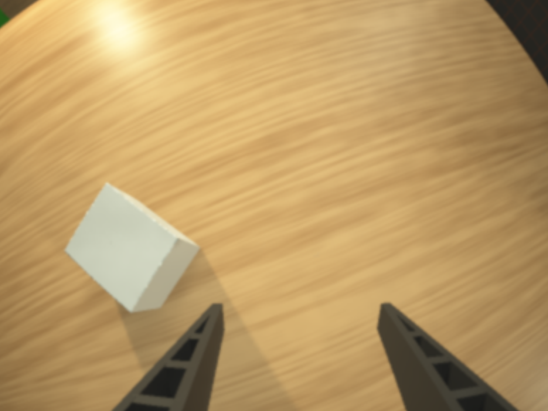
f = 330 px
**Question:** What's the sideways correction so the jaws line up with the box located at (130, 250)? In cm, please. Tell me briefly.
**Answer:** Estimate: 11.0 centimetres to the left.

**Question:** Where is the box located at (130, 250) vertically relative to where my hand is pointing, in the wrist camera image? In cm, please. Tell me briefly.
**Answer:** You need 0.5 centimetres up.

**Question:** How far would my fingertips travel in a straight line to get to the spot at (324, 65)? In cm, please. Tell me briefly.
**Answer:** I estimate 24.8 centimetres.

**Question:** Please state the horizontal and vertical adjustment that aligns the gripper's axis with the spot at (387, 71). In cm, please. Reply in plain English.
**Answer:** 9.4 centimetres to the right and 14.3 centimetres up, then it's aligned.

**Question:** Forward distance along the approach axis, fingertips to the box located at (130, 250)? In cm, please. Tell me briefly.
**Answer:** About 7.2 centimetres, forward only.

